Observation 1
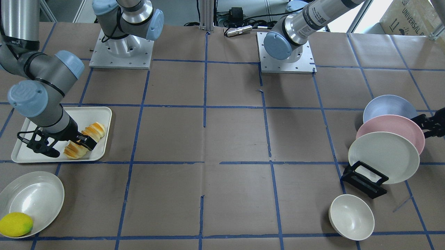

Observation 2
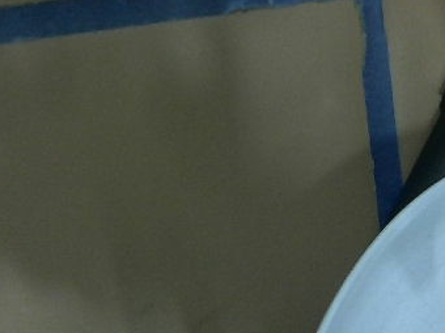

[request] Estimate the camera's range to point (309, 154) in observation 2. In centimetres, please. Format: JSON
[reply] {"result_cm": 18.4}
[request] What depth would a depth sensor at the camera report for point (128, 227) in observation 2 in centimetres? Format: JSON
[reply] {"result_cm": 17.7}
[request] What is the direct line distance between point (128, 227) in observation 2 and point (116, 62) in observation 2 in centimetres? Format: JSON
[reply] {"result_cm": 4.7}
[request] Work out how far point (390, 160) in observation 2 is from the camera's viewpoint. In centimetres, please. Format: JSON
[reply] {"result_cm": 19.0}
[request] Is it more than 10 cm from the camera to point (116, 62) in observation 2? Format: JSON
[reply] {"result": true}
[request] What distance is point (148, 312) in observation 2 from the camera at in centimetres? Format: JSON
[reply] {"result_cm": 18.3}
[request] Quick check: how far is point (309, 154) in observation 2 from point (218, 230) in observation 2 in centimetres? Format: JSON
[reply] {"result_cm": 3.6}
